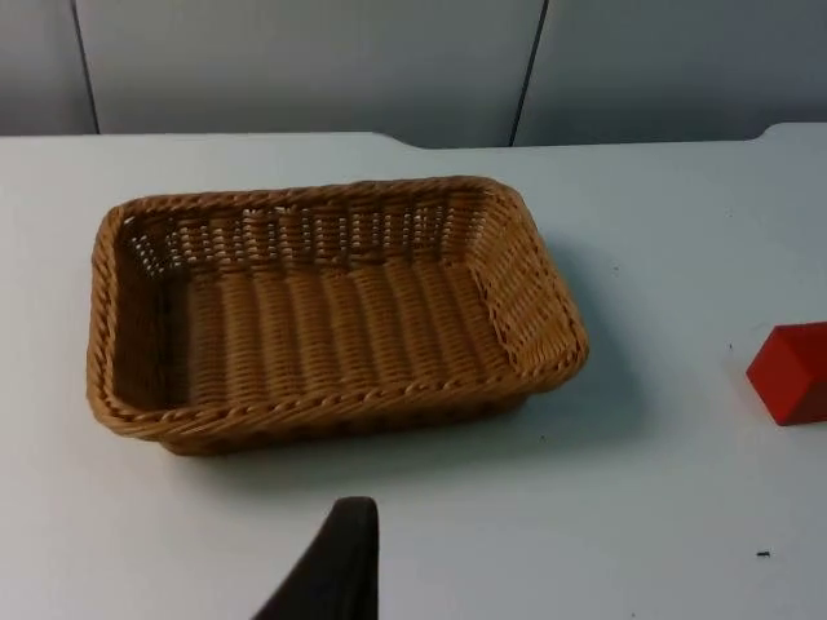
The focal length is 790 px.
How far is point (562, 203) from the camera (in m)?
0.70
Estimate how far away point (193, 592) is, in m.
0.43
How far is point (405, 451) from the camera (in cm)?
50.7
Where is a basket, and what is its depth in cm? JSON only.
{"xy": [330, 330], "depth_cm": 56.0}
